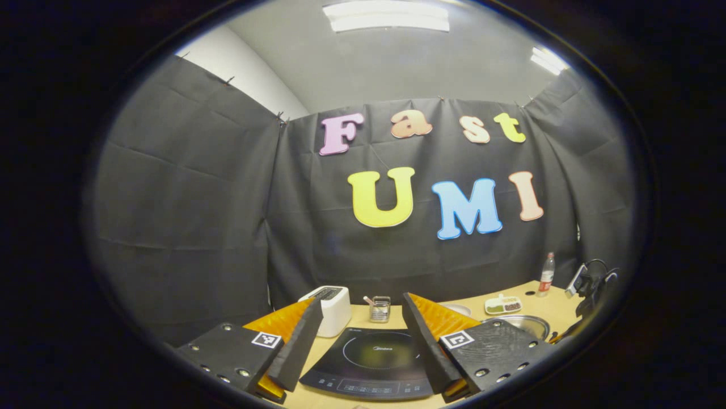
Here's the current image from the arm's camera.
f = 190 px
Looking through the camera, the spot at pixel (361,278) is about 89 cm away.
Measured from the camera, the closer of the spot at pixel (384,96) and the spot at pixel (486,275) is the spot at pixel (486,275).
Between the spot at pixel (270,200) and the spot at pixel (235,208), the more distant from the lens is the spot at pixel (270,200).
